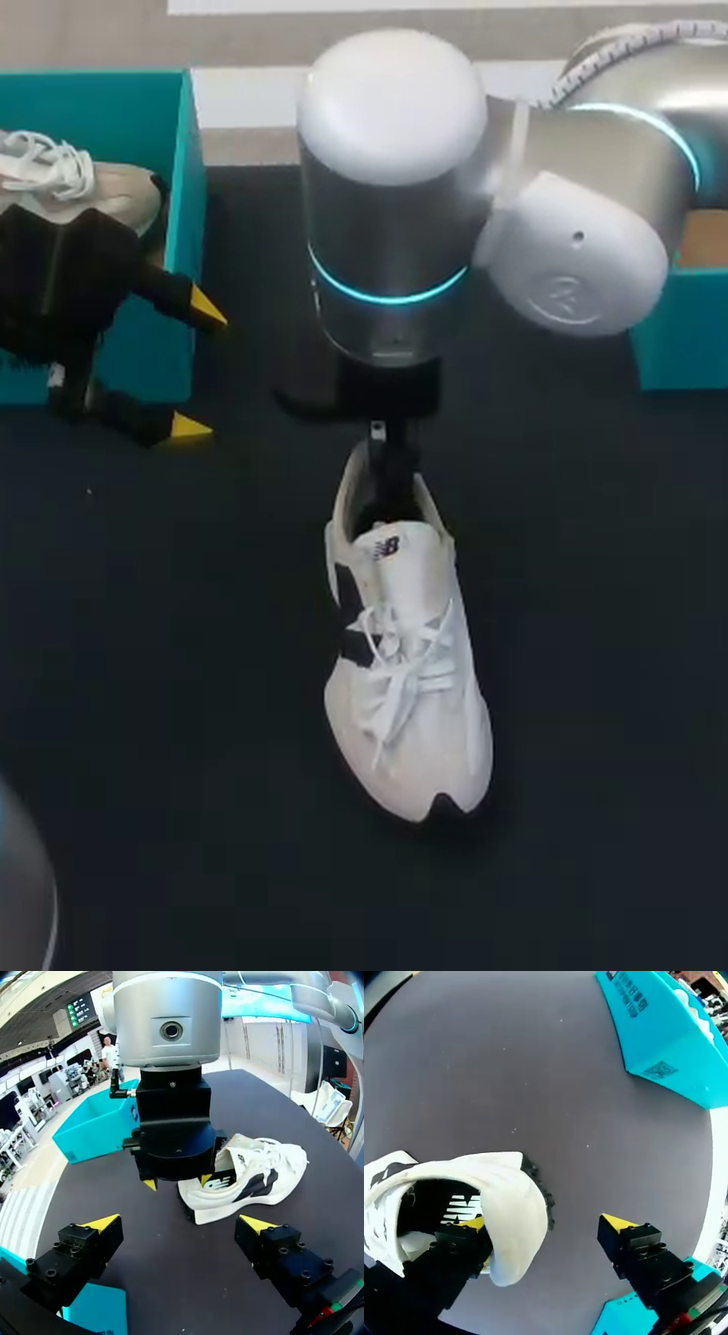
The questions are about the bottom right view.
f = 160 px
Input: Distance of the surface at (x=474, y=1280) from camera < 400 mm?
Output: yep
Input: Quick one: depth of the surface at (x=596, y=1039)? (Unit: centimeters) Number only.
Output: 18.9
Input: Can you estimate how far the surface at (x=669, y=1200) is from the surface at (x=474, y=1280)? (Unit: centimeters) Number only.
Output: 33.6
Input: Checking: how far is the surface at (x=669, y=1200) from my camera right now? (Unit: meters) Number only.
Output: 0.209
